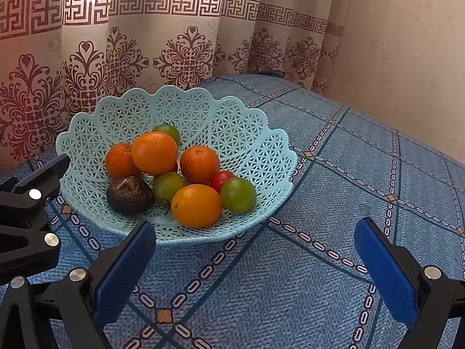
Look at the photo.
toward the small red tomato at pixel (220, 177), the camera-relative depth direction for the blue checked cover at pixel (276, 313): farther
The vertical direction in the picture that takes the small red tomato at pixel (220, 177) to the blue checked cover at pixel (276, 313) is down.
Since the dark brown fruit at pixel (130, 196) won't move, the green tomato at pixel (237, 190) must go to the left in the image to meet it.
